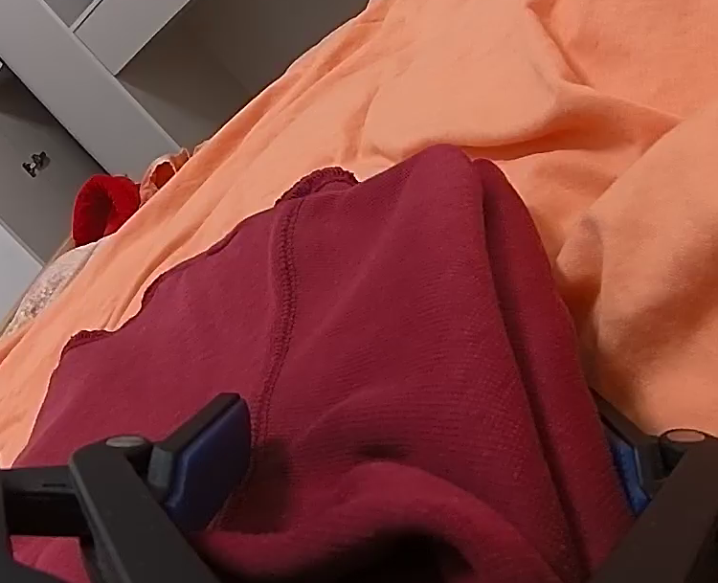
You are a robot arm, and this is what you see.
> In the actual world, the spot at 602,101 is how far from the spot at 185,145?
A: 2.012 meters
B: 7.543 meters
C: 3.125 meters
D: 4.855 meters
A
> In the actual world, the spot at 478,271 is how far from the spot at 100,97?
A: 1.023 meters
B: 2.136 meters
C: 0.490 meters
B
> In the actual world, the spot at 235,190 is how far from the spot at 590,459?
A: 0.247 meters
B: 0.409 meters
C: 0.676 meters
B
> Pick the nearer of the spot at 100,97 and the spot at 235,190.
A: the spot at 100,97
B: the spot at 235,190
B
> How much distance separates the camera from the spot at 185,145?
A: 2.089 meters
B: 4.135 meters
A
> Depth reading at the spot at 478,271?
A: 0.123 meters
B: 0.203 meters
A
